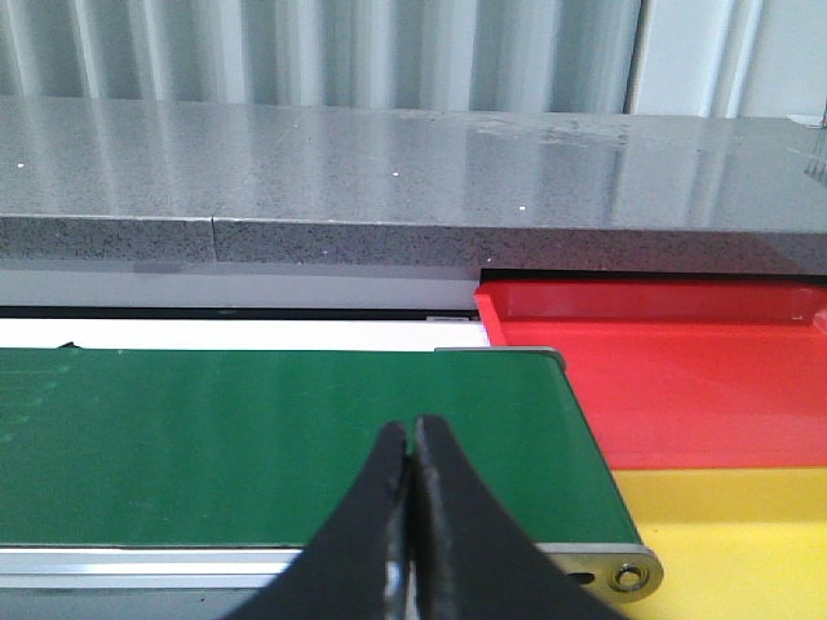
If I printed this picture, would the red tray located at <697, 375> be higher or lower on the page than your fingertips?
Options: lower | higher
higher

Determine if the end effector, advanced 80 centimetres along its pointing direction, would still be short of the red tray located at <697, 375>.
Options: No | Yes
No

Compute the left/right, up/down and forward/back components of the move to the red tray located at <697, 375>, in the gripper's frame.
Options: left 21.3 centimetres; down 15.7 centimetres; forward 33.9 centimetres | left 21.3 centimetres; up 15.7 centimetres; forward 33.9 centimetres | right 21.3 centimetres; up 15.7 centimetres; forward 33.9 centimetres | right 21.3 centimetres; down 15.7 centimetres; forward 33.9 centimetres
right 21.3 centimetres; down 15.7 centimetres; forward 33.9 centimetres

